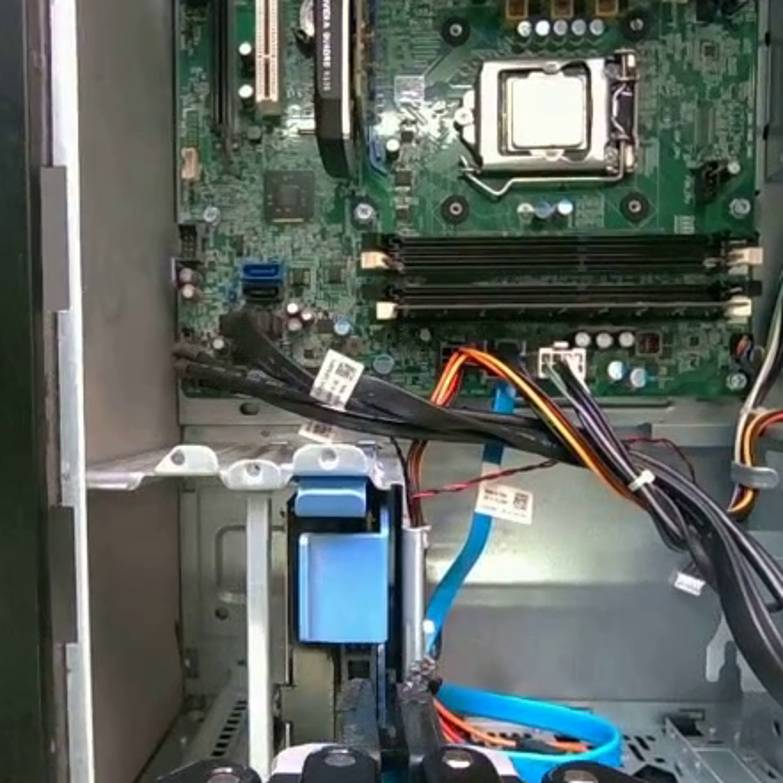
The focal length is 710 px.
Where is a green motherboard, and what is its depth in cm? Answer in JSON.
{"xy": [261, 203], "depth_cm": 30.1}
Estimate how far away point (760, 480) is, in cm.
26.7
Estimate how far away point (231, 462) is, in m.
0.169
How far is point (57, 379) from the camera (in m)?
0.158
